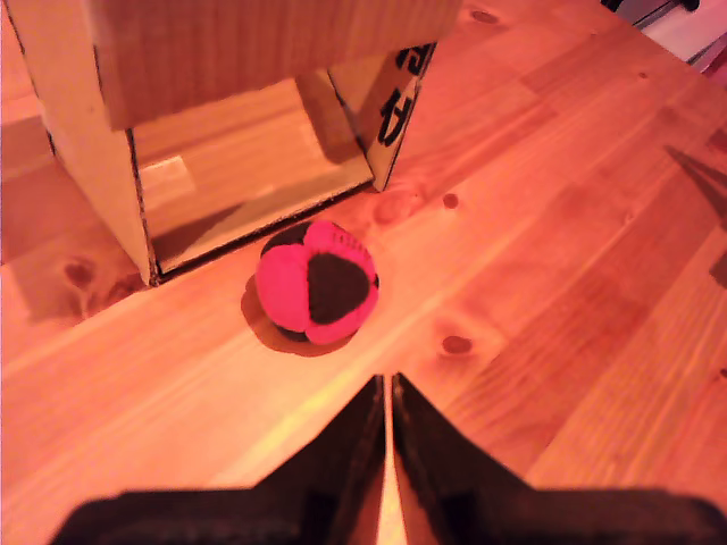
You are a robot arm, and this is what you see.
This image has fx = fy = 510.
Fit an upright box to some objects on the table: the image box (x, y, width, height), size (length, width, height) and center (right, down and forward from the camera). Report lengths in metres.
1. red and black ball: [256, 220, 123, 125]; [0.055, 0.047, 0.043]; [-0.023, 0.009, 0.244] m

